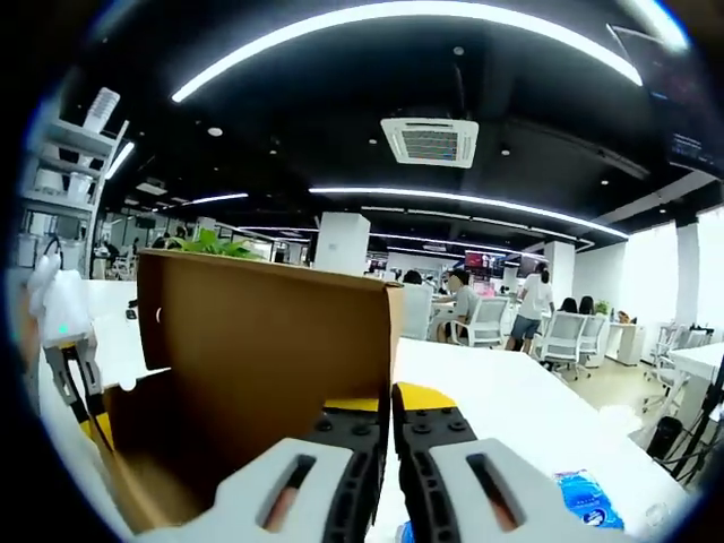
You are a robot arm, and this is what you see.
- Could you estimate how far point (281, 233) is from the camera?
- Roughly 487.0 cm from the viewpoint.
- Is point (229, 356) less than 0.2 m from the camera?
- Yes
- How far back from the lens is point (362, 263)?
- Roughly 482.5 cm from the viewpoint.
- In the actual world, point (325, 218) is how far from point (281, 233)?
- Roughly 105.1 cm in a straight line.
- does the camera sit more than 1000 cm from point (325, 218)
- No
